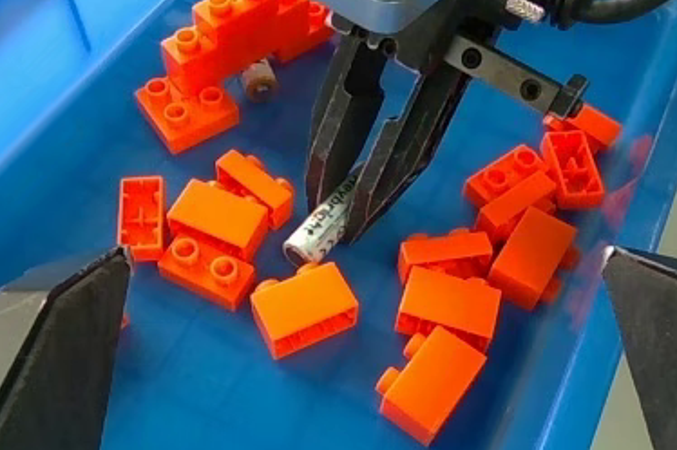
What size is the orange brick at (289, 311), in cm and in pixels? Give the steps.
Real size ≈ 3.1 cm
Endpoints: (257, 326), (349, 286)
Size in pixels = sqrt((349 - 257)^2 + (326 - 286)^2) = 100 px
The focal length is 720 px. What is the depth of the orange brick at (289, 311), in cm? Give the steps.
Depth = focal length * real size / size in pixels = 720 * 3.1 / 100 = 22.3 cm
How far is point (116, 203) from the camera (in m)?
0.255
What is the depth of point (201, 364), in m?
0.223
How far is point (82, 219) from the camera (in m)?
0.251
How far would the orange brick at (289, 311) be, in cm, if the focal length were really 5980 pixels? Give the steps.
Depth = focal length * real size / size in pixels = 5980 * 3.1 / 100 = 185.4 cm
